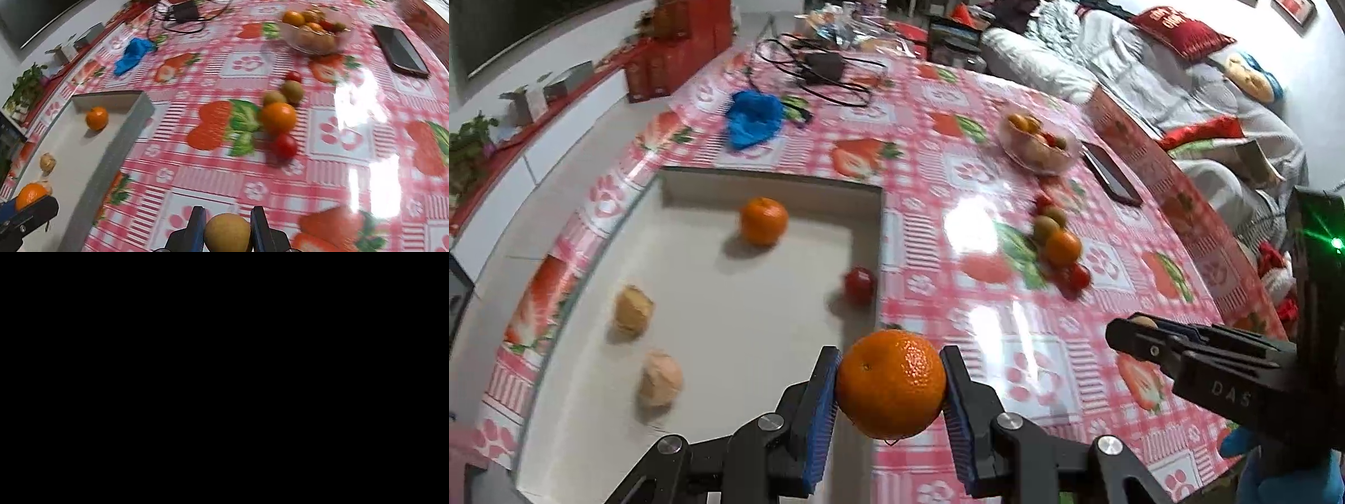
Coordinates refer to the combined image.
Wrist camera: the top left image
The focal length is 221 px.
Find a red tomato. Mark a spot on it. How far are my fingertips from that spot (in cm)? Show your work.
Where the fingertips would meet: pixel (230, 216), depth ≈ 12.9 cm
Red tomato: pixel (285, 145), depth ≈ 18.9 cm
Ahead = object depth − fingertip depth = 18.9 − 12.9 = 6.0 cm
Right of the fingertips ≈ 4.9 cm
Down from the fingertips ≈ -4.6 cm
Distance = √(ahead² + right² + down²) = √(6.0² + 4.9² + (-4.6)²) = 9.0 cm
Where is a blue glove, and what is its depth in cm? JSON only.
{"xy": [135, 51], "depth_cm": 39.0}
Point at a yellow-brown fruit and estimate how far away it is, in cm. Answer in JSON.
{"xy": [228, 239], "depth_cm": 9.6}
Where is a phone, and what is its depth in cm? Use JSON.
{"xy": [399, 50], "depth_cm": 24.9}
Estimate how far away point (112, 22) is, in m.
1.740
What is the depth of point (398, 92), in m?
0.216
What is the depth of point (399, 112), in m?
0.200
